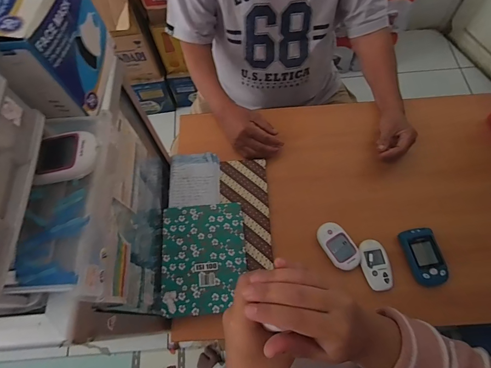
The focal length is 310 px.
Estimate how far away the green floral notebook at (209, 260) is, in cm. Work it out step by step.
Endpoints: (203, 205), (203, 315)
True size ≈ 21.0 cm
Apparent size = 315 - 205 = 110 px
Distance = focal length * true size / apparent size = 310 * 21.0 / 110 = 59.2 cm
